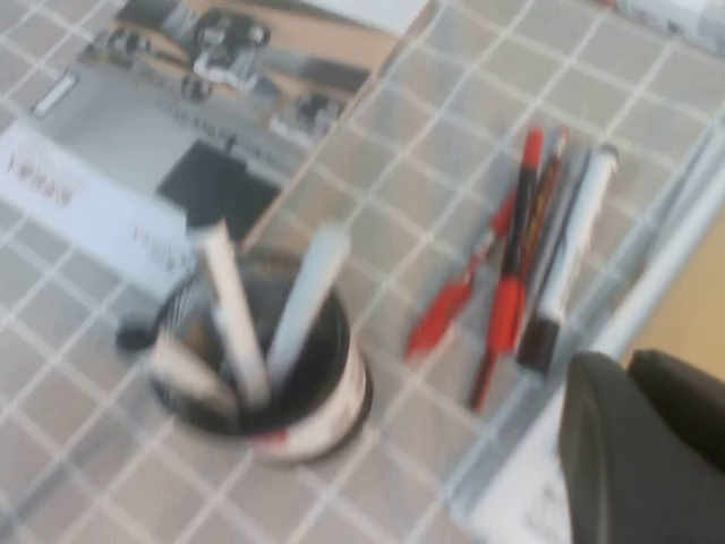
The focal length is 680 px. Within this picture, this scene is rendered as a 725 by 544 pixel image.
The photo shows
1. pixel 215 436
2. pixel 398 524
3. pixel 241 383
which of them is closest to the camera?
pixel 215 436

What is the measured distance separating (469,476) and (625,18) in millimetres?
313

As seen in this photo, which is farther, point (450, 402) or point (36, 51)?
point (36, 51)

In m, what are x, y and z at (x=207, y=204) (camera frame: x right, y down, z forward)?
(-0.094, -0.048, 0.442)

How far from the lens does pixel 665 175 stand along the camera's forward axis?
1.317 feet

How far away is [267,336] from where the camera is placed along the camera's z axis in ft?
1.080

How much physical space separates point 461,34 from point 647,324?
0.777 ft

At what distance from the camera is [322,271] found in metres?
0.275

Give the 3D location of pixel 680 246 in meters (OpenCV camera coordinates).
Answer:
(0.172, -0.017, 0.363)

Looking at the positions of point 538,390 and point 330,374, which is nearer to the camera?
point 330,374

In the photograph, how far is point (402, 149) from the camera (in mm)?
440

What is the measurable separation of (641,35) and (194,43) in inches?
12.05

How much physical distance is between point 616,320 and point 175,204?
27.6 centimetres

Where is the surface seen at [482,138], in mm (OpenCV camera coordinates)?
(81, -89, 433)

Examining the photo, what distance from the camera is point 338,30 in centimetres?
48.5

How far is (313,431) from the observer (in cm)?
32.0

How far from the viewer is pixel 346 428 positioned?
348 millimetres

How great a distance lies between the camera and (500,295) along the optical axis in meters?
0.377

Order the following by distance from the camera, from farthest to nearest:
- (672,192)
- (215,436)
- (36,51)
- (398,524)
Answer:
(36,51) → (672,192) → (398,524) → (215,436)

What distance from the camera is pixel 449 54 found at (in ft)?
1.519

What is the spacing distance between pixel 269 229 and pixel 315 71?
12.2cm

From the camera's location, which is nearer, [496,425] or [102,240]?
[496,425]

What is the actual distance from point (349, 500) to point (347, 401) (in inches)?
2.44
